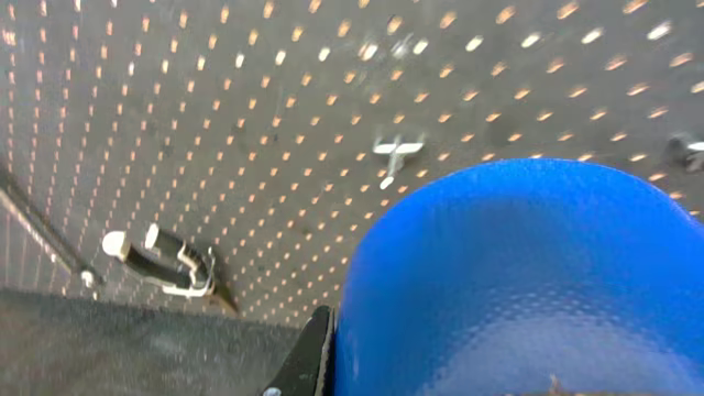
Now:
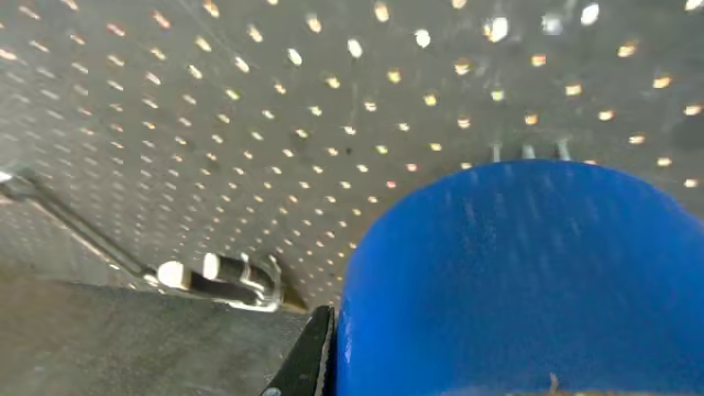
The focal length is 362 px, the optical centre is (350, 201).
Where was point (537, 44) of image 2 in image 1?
[393, 63]
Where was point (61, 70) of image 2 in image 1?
[56, 58]
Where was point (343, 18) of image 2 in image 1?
[272, 36]
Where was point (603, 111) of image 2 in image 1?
[441, 115]
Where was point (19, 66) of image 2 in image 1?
[17, 51]
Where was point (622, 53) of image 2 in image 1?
[442, 74]
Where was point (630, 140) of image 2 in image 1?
[462, 138]
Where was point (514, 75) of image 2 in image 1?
[381, 85]
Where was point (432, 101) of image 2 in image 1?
[332, 101]
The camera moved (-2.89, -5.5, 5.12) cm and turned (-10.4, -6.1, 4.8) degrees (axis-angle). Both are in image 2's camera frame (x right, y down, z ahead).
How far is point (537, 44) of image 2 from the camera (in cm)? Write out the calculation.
In image 1: (393, 63)
Lens distortion: small
Corrected for the turn = (393, 63) rotated by (10.4, 6.1, -4.8) degrees = (423, -28)
Shift in x = 423 − 537 = -114 px
Pixels from centre = 423 − 350 = 73 px
Depth = (focal length × move right − pixels from centre × move ahead) / shift = (362 × (-2.89) − 73 × 5.12) / (-114) = (-1046.18 − 373.76) / (-114) = -1419.94 / (-114) = 12.5 cm
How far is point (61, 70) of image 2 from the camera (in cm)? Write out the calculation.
In image 1: (56, 58)
Lens distortion: small
Corrected for the turn = (56, 58) rotated by (10.4, 6.1, -4.8) degrees = (81, 16)
Shift in y = 16 − 70 = -54 px
Pixels from centre = 16 − 201 = -185 px
Depth = (focal length × move down − pixels from centre × move ahead) / shift = (362 × (-5.5) − (-185) × 5.12) / (-54) = (-1991 − (-947.2)) / (-54) = -1043.8 / (-54) = 19.3 cm
